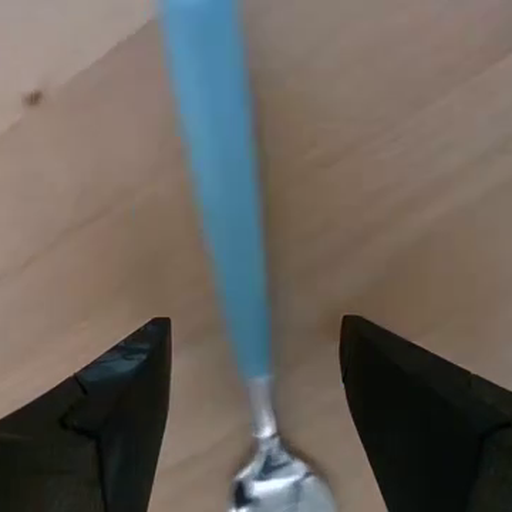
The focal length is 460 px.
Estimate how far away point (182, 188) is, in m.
0.11
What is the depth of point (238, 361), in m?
0.12
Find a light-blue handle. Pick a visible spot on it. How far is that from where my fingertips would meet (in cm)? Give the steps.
Where the fingertips would meet: pixel (249, 340), depth ~ 11.0 cm
Light-blue handle: pixel (201, 22), depth ~ 9.3 cm
Forward = object depth - fingertip depth = 9.3 - 11.0 = -1.7 cm
Right of the fingertips ~ -1.1 cm
Down from the fingertips ~ -6.7 cm
Straight-line distance = sqrt(forward**2 + right**2 + down**2) = sqrt((-1.7)**2 + (-1.1)**2 + (-6.7)**2) = 7.0 cm
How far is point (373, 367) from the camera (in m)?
0.09
